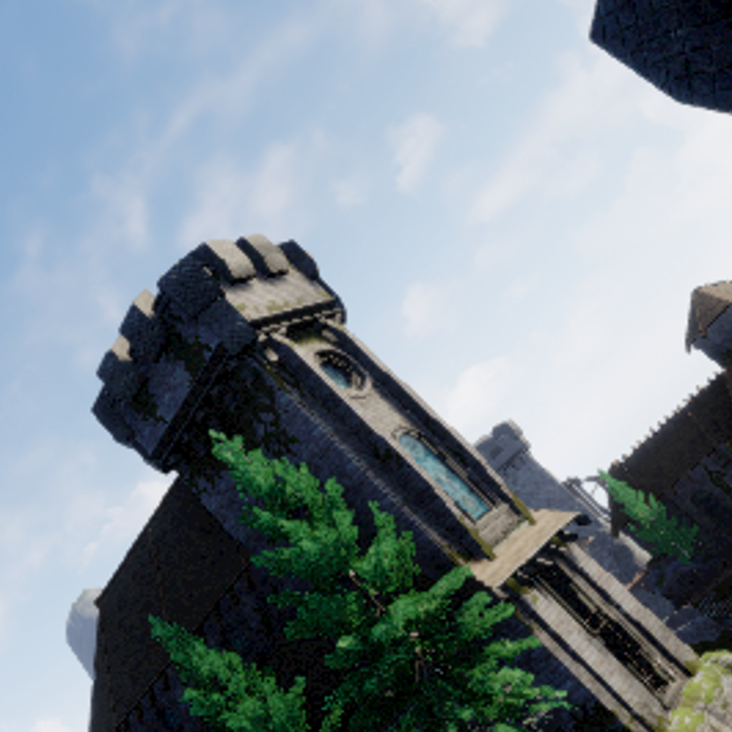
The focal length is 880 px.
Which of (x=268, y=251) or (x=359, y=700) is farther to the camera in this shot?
(x=268, y=251)

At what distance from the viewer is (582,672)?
25966mm

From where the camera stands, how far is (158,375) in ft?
99.8

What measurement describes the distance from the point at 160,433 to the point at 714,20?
969 inches

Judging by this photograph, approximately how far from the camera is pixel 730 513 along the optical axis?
64941mm

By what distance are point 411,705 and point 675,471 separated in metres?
49.5

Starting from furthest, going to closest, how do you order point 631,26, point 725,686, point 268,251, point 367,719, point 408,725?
point 268,251, point 725,686, point 367,719, point 408,725, point 631,26

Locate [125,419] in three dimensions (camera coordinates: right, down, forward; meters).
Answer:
(-9.11, 1.99, 31.62)

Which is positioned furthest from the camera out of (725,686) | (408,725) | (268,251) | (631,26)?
(268,251)

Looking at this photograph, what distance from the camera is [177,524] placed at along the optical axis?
35.0 meters

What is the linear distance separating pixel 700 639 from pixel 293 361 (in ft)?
128

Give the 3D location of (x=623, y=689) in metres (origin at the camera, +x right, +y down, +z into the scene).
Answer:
(6.84, 9.14, 26.15)

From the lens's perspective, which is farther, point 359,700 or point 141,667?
point 141,667

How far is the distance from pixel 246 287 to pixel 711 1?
2286 centimetres

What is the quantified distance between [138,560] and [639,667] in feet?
66.5

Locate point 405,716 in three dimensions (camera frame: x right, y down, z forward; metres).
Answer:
(0.74, 7.94, 19.95)

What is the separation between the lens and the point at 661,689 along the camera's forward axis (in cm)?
2710

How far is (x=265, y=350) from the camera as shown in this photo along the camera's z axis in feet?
96.3

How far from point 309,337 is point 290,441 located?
460 centimetres

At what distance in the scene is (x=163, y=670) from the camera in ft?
109

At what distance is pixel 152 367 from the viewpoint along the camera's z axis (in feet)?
100.0

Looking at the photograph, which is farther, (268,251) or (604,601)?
(268,251)

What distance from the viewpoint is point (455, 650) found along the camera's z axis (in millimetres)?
21967
